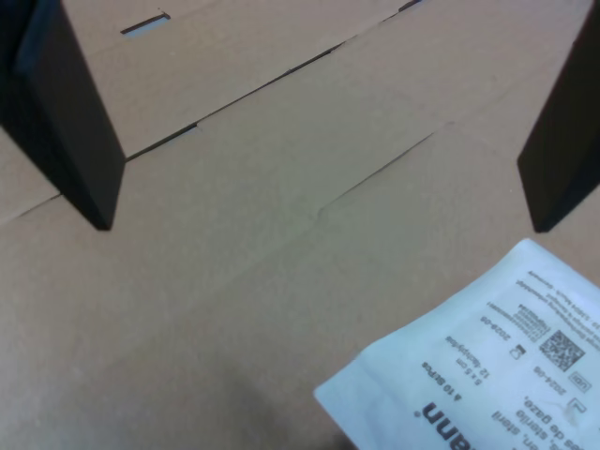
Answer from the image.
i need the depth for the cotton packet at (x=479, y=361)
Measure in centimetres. About 13.8 centimetres.
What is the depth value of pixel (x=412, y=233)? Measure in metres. I'd estimate 0.197 metres.
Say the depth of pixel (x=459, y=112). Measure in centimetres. 24.1 centimetres.
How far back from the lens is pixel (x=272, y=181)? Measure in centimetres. Its depth is about 21.4 centimetres.
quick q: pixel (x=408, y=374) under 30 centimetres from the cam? yes
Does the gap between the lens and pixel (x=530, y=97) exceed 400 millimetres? no
